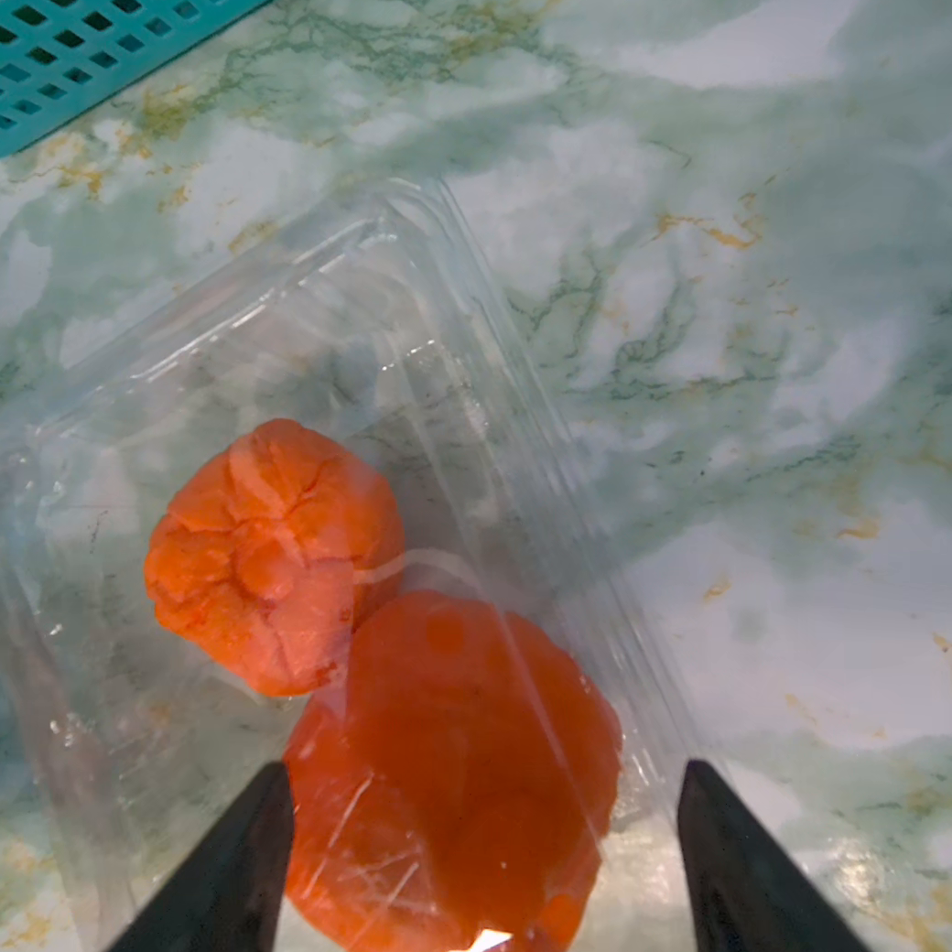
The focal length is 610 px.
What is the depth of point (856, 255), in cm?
16.9
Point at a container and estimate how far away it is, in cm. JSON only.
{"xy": [351, 330], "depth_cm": 19.8}
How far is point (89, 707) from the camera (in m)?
0.206
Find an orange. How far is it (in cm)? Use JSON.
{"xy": [278, 524], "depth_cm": 14.6}
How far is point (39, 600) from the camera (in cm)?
21.4
